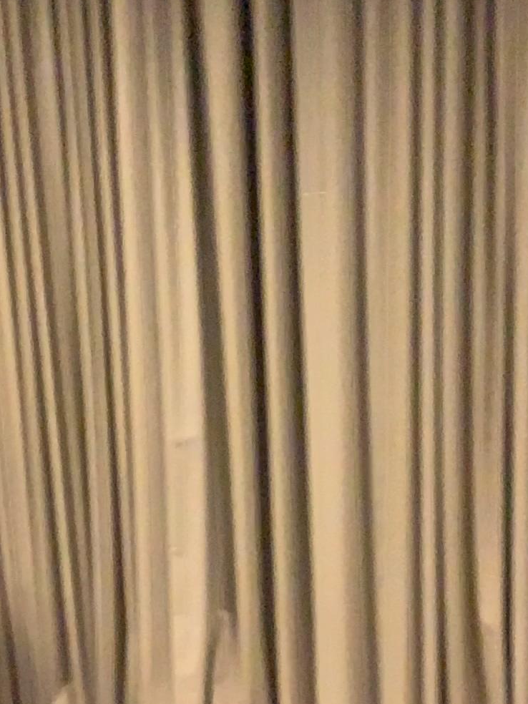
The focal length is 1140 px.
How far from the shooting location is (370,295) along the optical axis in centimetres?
248

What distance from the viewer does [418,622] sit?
8.63ft

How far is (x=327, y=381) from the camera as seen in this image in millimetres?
2534

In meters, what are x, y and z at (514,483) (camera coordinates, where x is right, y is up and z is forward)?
(0.55, -0.29, 2.48)

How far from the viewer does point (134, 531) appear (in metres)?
2.64

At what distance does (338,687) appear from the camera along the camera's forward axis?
2.65 metres

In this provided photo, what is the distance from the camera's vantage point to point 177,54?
246cm

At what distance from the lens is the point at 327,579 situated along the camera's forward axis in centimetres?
261

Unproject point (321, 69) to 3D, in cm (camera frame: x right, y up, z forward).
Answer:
(12, 58, 239)

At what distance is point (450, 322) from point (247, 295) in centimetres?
45

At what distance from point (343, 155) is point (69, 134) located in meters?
0.63

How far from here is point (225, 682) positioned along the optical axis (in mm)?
2700

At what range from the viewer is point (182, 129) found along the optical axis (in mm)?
2474

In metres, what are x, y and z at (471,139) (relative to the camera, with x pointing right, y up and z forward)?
(0.42, 0.43, 2.34)
